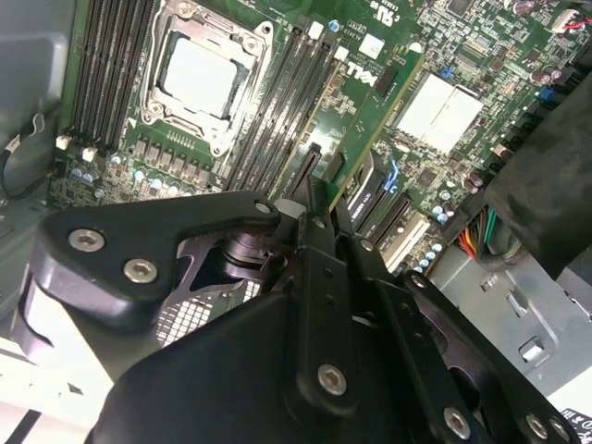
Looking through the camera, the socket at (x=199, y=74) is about 0.249 meters away.
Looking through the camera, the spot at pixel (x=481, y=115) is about 0.258 meters away.
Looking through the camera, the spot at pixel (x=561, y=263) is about 0.182 meters away.
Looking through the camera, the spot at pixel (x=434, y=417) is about 0.064 meters away.
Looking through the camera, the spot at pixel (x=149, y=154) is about 0.282 meters away.
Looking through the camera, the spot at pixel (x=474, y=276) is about 0.274 meters away.
